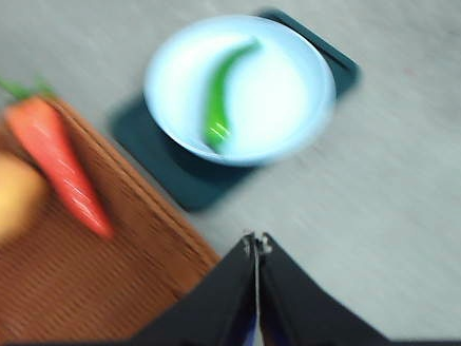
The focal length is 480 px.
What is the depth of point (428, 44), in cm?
59.4
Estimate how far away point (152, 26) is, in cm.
62.1
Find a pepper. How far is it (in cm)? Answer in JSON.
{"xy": [217, 126], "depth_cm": 50.2}
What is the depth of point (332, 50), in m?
0.585
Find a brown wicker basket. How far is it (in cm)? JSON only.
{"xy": [60, 283], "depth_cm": 43.0}
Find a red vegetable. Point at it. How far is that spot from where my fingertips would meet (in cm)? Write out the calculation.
Where the fingertips would meet: at (256, 249), depth ≈ 13.3 cm
Red vegetable: at (36, 125), depth ≈ 44.8 cm
Ahead = object depth - fingertip depth = 44.8 - 13.3 = 31.5 cm
Right of the fingertips ≈ -20.5 cm
Down from the fingertips ≈ -5.3 cm
Straight-line distance = √(ahead² + right² + down²) = √(31.5² + (-20.5)² + (-5.3)²) = 38.0 cm
